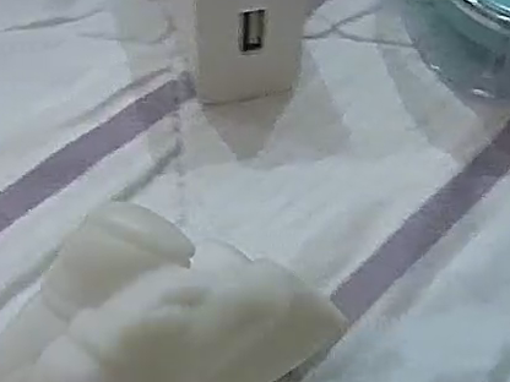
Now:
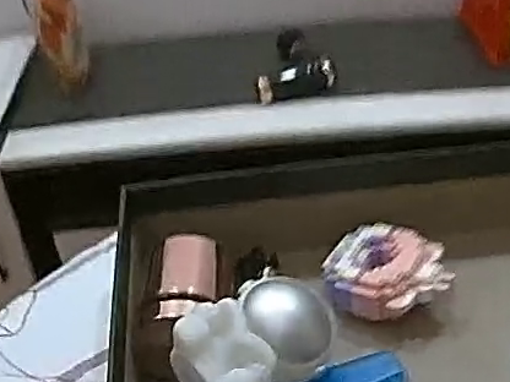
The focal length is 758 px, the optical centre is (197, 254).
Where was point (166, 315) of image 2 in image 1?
out of view
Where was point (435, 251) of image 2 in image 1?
out of view
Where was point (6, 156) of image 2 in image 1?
out of view
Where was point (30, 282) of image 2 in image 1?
out of view
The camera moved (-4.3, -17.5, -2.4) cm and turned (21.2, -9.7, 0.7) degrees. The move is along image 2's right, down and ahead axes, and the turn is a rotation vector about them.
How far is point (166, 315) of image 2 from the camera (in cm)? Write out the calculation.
In image 1: out of view, so can't triangulate
Depth ≈ 32.7 cm
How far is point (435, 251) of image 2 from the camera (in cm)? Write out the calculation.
In image 1: out of view, so can't triangulate
Depth ≈ 36.4 cm
